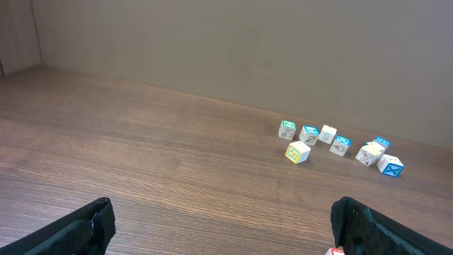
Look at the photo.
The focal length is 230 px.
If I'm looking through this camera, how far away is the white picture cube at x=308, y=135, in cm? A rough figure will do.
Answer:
50 cm.
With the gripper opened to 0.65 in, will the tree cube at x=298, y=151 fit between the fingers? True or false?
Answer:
False.
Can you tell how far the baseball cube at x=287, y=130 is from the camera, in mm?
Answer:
501 mm.
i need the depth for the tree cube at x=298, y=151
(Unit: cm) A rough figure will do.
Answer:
43 cm.
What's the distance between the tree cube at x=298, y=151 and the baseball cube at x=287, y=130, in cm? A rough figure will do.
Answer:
8 cm.
